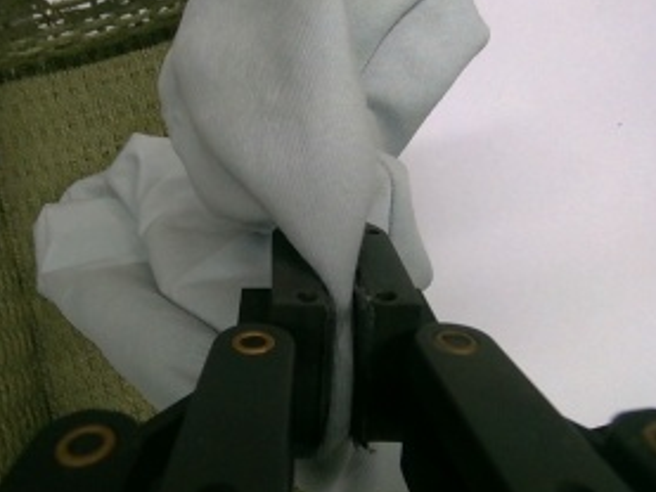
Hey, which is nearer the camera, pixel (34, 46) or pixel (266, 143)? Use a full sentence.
Between pixel (34, 46) and pixel (266, 143), the one more in the foreground is pixel (266, 143).
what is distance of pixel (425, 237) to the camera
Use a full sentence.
The distance between the lens and pixel (425, 237) is 409 millimeters.
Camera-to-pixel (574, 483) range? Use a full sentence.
From the viewpoint of this photo, pixel (574, 483) is 52 millimeters away.
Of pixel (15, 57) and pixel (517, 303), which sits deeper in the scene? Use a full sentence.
Measured from the camera, the farther of pixel (15, 57) and pixel (517, 303) is pixel (517, 303).
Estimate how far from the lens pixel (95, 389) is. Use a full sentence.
The range from the camera to pixel (95, 389) is 372 millimeters.
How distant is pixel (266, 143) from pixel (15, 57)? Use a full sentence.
The straight-line distance between pixel (15, 57) and pixel (266, 143) is 355 millimeters.
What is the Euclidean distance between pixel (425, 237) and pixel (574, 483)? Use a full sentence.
Pixel (425, 237) and pixel (574, 483) are 362 millimeters apart.
